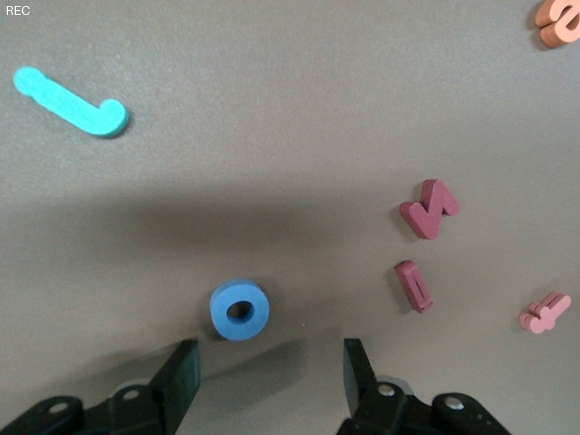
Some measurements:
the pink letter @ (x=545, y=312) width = 17 mm
